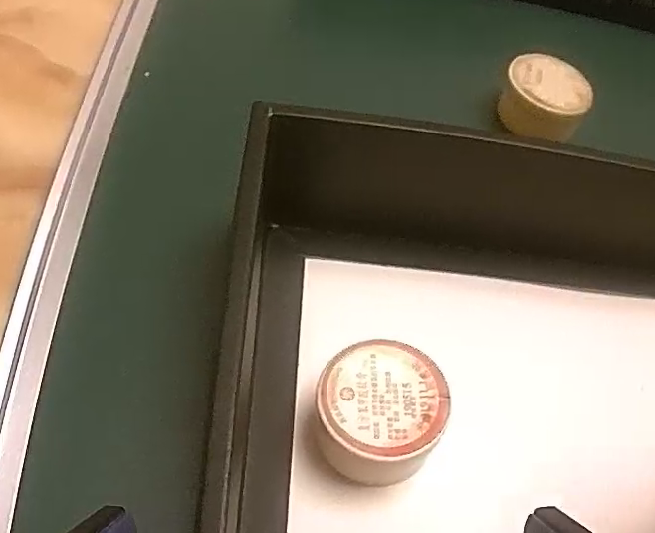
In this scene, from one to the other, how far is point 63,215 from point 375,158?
0.12 m

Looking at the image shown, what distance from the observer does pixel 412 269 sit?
27.2cm

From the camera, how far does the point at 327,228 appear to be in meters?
0.27

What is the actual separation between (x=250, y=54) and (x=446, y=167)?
0.13 metres

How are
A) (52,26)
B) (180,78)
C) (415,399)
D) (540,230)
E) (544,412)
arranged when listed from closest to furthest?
(415,399)
(544,412)
(540,230)
(180,78)
(52,26)

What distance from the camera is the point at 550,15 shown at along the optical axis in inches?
15.33

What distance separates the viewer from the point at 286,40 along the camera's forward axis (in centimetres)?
34.5

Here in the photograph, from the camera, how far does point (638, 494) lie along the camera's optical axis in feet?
0.76

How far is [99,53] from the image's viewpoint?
0.34 meters

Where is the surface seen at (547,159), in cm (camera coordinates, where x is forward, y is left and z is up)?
(24.3, -7.4, 3.7)

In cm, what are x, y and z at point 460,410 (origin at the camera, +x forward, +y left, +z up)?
(24.2, -4.4, -4.7)

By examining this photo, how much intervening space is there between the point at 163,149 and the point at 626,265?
192mm

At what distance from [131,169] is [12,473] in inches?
5.10

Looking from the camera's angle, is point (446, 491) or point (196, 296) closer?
point (446, 491)

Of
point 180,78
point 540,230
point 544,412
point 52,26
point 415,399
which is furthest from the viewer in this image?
point 52,26

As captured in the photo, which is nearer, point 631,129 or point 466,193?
point 466,193

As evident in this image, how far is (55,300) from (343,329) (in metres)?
0.10

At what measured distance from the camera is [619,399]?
0.822ft

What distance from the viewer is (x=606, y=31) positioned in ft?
1.28

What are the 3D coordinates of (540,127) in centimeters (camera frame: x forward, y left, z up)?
(31.4, -9.2, 6.2)

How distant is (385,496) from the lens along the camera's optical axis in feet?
0.72

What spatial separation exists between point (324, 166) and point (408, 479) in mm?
107

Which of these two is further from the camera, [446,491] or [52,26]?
[52,26]
